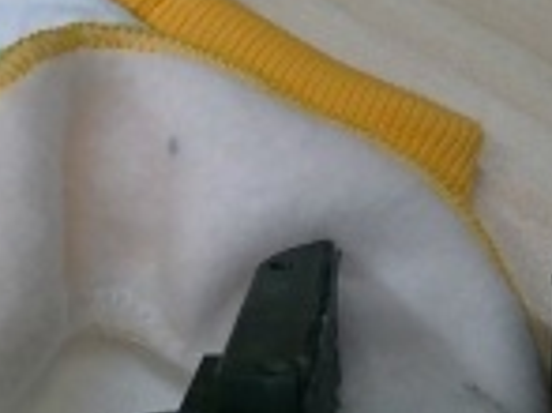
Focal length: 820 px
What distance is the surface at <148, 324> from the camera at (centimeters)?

Approx. 10.9 cm

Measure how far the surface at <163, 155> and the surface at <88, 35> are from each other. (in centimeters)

Approx. 1.6 cm

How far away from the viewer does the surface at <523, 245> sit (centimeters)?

Approx. 11.8 cm

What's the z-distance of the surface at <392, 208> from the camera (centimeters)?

Approx. 9.4 cm

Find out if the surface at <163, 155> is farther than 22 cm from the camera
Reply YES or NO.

NO

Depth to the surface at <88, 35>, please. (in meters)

Approx. 0.101 m

